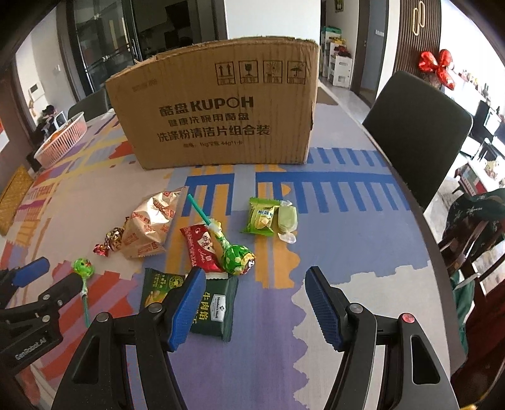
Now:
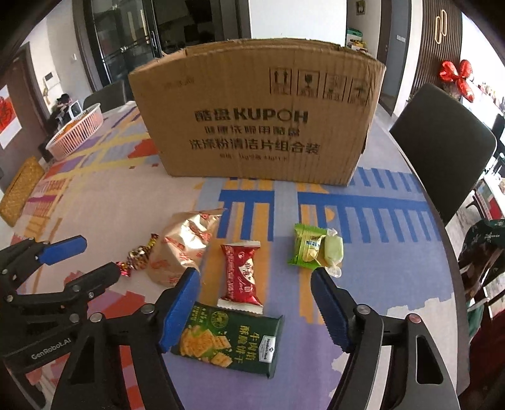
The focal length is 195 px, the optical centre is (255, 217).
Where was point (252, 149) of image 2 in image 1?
[210, 136]
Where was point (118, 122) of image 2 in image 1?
[101, 129]
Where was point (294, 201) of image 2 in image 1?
[251, 180]
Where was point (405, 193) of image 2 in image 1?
[367, 167]
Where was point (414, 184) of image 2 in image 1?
[378, 160]
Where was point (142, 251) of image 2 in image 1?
[117, 232]
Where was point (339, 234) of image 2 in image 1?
[294, 205]
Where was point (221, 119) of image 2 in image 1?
[181, 112]
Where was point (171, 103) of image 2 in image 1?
[140, 103]
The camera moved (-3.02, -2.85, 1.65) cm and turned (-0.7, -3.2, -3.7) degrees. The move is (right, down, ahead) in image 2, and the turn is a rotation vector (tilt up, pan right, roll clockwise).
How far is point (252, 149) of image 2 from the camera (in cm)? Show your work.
Same point in image 1: (210, 136)
Lens distortion: too large to triangulate
Depth ≈ 18.8 cm
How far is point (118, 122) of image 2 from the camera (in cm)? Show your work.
Same point in image 1: (101, 129)
Lens distortion: too large to triangulate
Depth ≈ 42.9 cm
